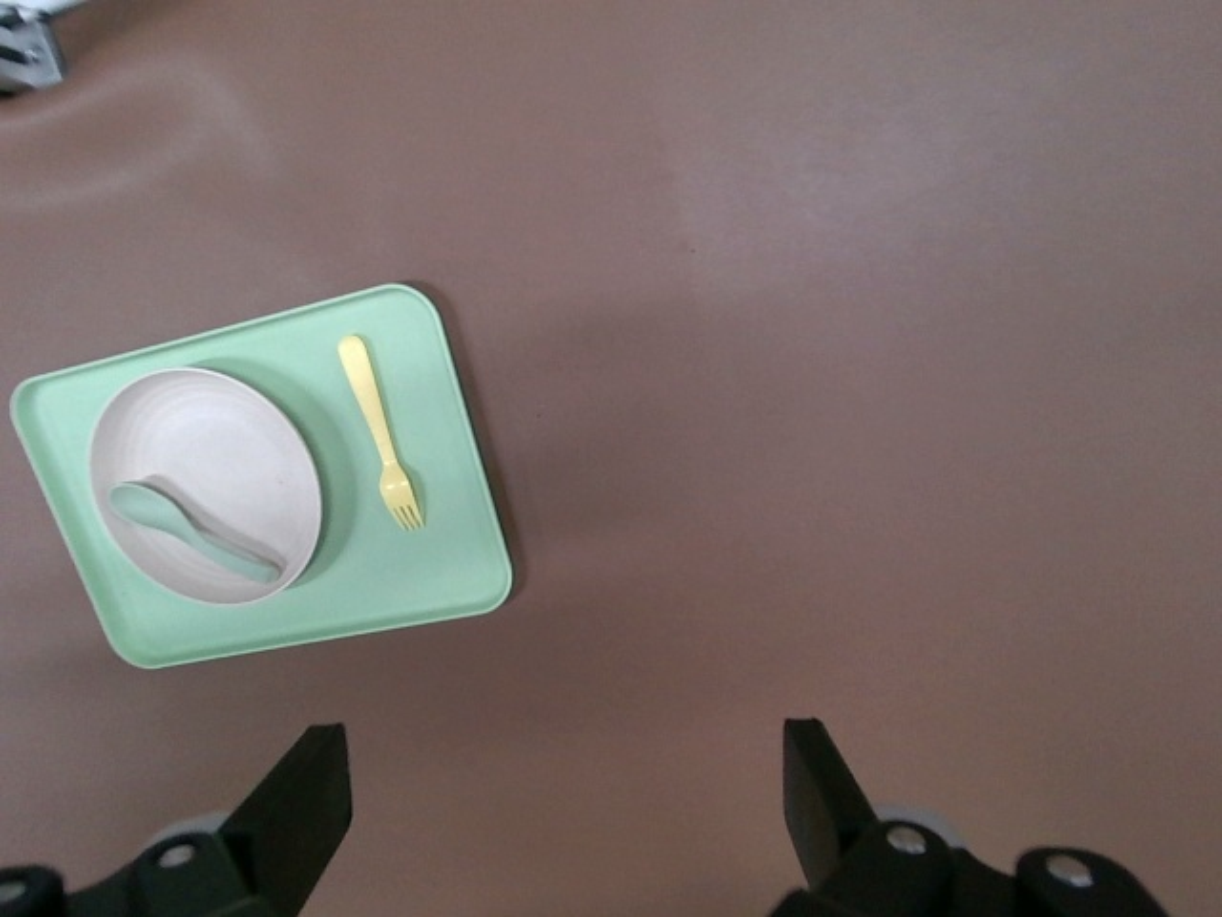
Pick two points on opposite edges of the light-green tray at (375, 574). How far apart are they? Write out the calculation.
True size ~ 26.9 cm
Opposite edges: (219, 329), (301, 643)
Size in pixels = sqrt((301 - 219)**2 + (643 - 329)**2) = 325 px
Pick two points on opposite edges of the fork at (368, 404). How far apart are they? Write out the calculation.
True size ~ 15.7 cm
Opposite edges: (346, 336), (410, 528)
Size in pixels = sqrt((410 - 346)**2 + (528 - 336)**2) = 202 px
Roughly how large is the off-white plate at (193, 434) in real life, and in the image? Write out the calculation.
True size ~ 19.8 cm
Opposite edges: (115, 396), (297, 578)
Size in pixels = sqrt((297 - 115)**2 + (578 - 396)**2) = 257 px
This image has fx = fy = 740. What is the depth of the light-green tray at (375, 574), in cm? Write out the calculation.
Distance = focal length * true size / size in pixels = 740 * 26.9 / 325 = 61.2 cm
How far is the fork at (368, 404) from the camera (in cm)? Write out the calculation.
Distance = focal length * true size / size in pixels = 740 * 15.7 / 202 = 57.5 cm
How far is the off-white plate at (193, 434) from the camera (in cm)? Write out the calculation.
Distance = focal length * true size / size in pixels = 740 * 19.8 / 257 = 57.0 cm
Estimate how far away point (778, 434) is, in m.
0.539
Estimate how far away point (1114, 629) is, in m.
0.545
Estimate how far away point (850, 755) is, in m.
0.600
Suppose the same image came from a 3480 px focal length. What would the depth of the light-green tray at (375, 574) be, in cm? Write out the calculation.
Distance = focal length * true size / size in pixels = 3480 * 26.9 / 325 = 288.0 cm
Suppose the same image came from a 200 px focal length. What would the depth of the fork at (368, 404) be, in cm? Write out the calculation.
Distance = focal length * true size / size in pixels = 200 * 15.7 / 202 = 15.5 cm
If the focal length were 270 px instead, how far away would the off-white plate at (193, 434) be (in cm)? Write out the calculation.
Distance = focal length * true size / size in pixels = 270 * 19.8 / 257 = 20.8 cm
